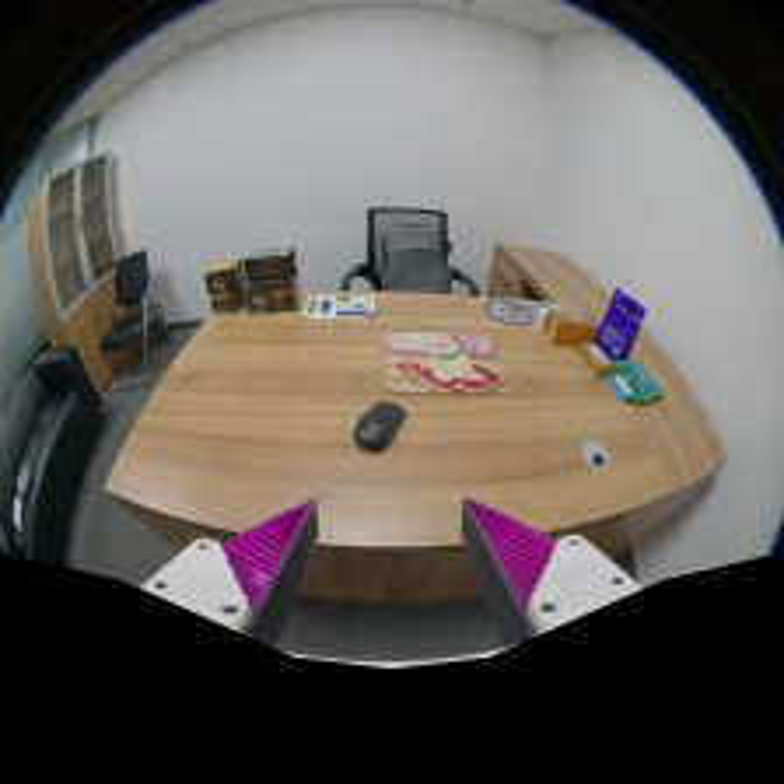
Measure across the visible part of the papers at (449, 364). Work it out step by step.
Physical size ≈ 25.4 cm
Edge pixels: (386, 364), (498, 364)
Size in pixels = 498 - 386 = 112 px
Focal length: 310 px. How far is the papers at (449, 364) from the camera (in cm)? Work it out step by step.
Distance = focal length * physical size / size in pixels = 310 * 25.4 / 112 = 70.3 cm
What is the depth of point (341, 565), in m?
0.461
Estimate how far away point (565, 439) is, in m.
0.515
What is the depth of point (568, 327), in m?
0.709
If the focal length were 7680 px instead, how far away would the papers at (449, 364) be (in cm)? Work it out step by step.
Distance = focal length * physical size / size in pixels = 7680 * 25.4 / 112 = 1741.7 cm
